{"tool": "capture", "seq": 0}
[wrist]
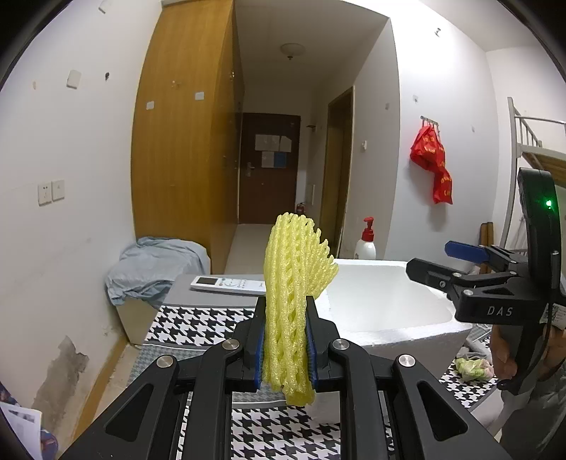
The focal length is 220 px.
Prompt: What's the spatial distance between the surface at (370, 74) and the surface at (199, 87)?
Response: 148 cm.

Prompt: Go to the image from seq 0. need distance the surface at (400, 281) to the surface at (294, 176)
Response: 377 cm.

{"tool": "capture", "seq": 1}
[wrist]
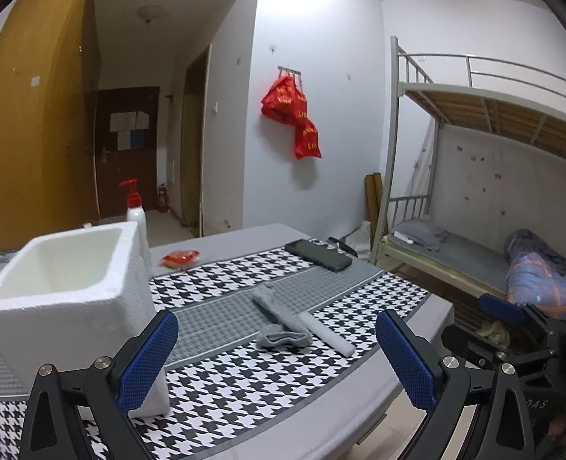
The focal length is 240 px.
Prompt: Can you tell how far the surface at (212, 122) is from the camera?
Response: 180 cm.

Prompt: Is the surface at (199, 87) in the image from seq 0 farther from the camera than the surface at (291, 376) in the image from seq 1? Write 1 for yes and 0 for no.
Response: 1

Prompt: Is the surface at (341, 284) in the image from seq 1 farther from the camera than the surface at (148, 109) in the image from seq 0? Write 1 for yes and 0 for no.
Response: 0

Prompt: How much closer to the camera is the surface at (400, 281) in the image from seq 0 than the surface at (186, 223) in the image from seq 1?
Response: 256 cm.

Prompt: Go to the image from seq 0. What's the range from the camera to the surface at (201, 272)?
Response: 132 cm.

